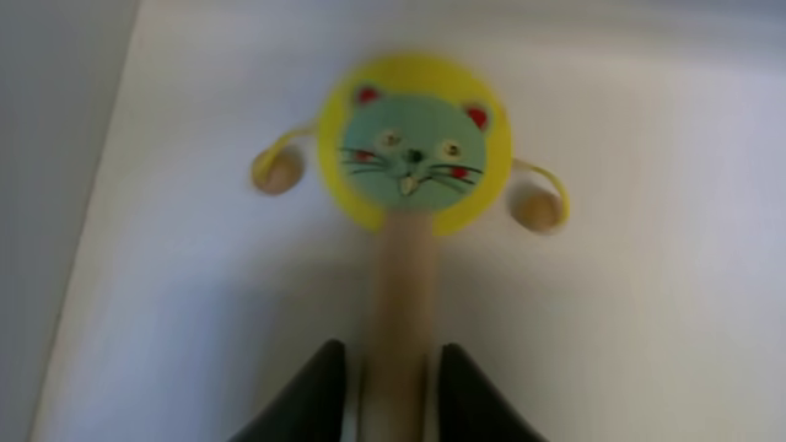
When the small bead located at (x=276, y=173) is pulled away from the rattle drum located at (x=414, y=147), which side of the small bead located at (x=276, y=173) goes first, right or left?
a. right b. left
b
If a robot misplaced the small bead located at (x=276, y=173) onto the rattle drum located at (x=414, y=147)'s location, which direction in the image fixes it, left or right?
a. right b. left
b
